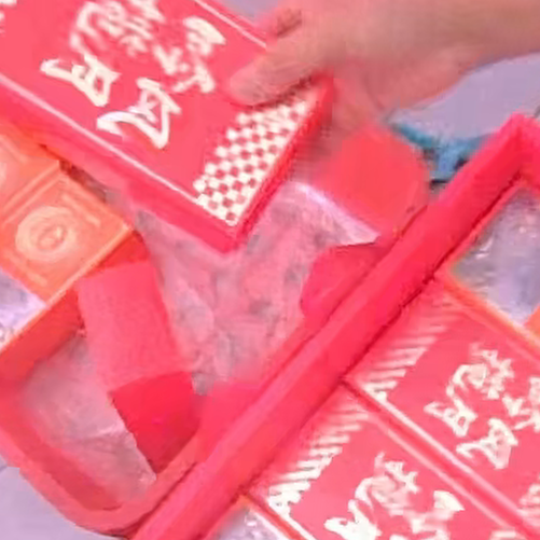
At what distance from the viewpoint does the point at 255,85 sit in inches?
16.59

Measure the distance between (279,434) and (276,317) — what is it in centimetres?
22.1

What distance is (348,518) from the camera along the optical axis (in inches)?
20.11

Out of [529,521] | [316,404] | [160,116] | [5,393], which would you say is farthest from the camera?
[5,393]

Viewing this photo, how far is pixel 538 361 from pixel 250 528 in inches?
8.37

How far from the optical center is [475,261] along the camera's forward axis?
0.565 metres

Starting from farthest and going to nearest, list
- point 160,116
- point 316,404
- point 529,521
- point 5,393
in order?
1. point 5,393
2. point 316,404
3. point 529,521
4. point 160,116

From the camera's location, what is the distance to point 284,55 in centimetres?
42.2

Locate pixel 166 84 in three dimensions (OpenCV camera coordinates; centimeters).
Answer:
(-4.7, -8.5, 41.9)

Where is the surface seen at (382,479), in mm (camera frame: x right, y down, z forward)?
(70, 131, 516)

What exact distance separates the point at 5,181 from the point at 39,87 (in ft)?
1.306

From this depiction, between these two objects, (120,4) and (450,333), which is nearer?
(120,4)

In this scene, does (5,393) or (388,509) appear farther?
(5,393)

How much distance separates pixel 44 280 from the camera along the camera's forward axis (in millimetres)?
739

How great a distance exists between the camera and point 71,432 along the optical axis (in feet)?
2.323

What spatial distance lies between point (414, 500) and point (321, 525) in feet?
0.197

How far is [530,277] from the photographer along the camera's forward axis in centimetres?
55.5

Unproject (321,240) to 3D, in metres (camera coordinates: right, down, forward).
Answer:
(0.047, -0.025, 0.762)

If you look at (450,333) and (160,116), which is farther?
(450,333)

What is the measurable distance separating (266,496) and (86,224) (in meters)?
0.320

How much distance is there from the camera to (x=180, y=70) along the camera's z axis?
0.421 meters

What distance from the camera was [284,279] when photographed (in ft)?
2.478

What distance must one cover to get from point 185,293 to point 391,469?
280 millimetres
